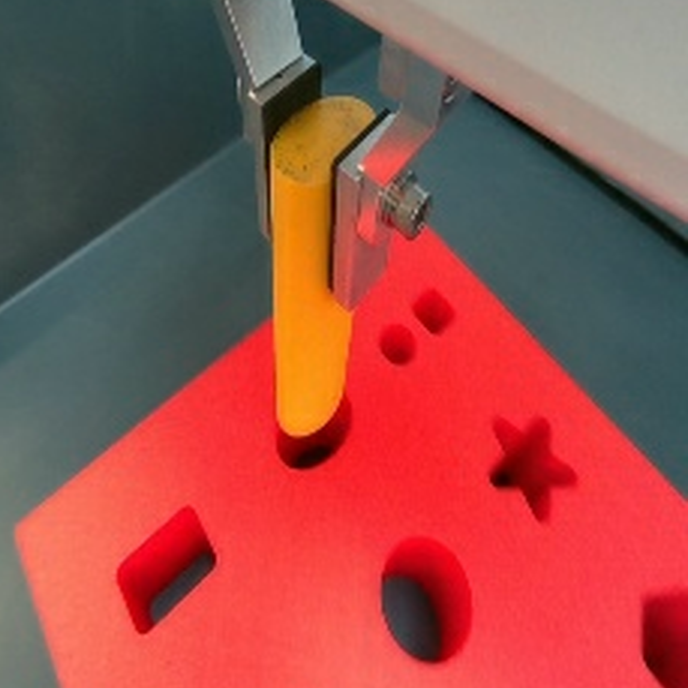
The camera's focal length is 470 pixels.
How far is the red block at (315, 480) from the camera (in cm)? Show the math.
True span: about 25.4 cm
Edge pixels: (70, 480), (665, 480)
Span in the image = 665 - 70 = 595 px
Distance = focal length * true span / span in the image = 470 * 25.4 / 595 = 20.1 cm
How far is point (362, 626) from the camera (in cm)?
17.5
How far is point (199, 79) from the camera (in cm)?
32.9
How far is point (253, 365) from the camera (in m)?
0.225
